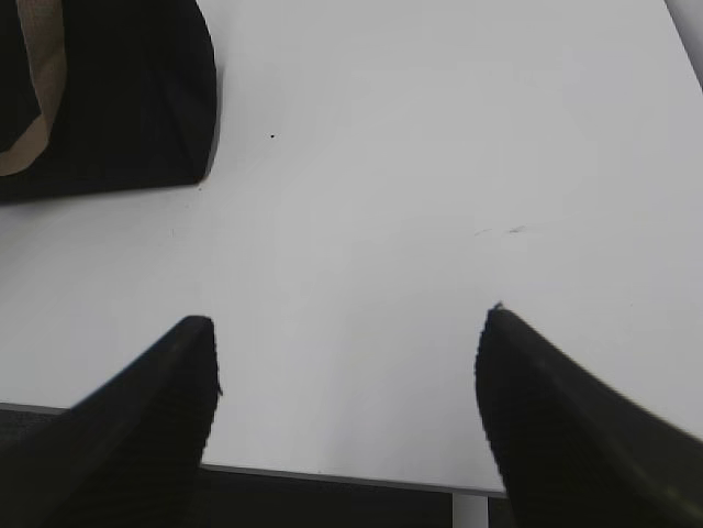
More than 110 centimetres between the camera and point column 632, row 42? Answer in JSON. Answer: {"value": false}
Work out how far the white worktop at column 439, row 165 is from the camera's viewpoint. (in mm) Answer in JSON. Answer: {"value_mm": 450}
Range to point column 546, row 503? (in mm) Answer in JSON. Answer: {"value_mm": 87}
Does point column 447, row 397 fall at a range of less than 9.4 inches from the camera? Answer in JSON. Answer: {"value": false}
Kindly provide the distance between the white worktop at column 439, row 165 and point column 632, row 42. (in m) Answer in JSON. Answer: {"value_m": 0.25}
